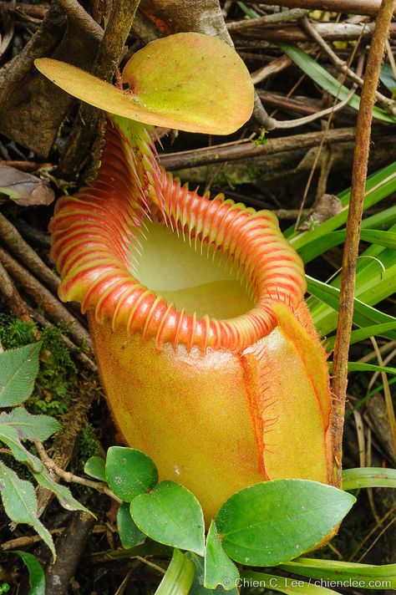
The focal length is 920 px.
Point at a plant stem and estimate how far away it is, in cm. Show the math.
Position in the image: (72, 475)
Edges: (34, 444), (120, 502)
Size in pixels = √((120 - 34)² + (502 - 444)²) = 104 px
Actual size ≈ 4.0 cm
Depth = focal length · actual size / size in pixels = 920 · 4.0 / 104 = 35.4 cm
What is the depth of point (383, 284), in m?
0.414
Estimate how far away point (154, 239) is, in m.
0.397
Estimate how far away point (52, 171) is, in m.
0.393
